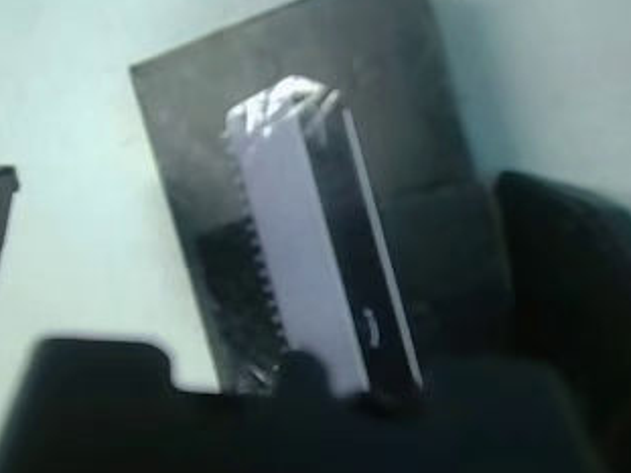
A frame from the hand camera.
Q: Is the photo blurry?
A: Yes, it is.
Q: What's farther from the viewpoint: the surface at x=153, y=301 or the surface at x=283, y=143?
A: surface at x=153, y=301
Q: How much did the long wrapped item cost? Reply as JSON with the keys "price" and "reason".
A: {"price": null, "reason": "The photo doesn't show what it cost."}
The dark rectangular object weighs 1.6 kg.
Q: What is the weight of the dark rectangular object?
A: 1.6 kg
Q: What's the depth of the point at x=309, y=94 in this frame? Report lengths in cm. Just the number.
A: 10.4
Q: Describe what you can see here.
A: A long, narrow item in pale purple and black, with shiny clear wrapping at its far end, lies on a dark rectangular object. The surface around them is pale, and blurry black shapes fill the bottom and right side of the view.
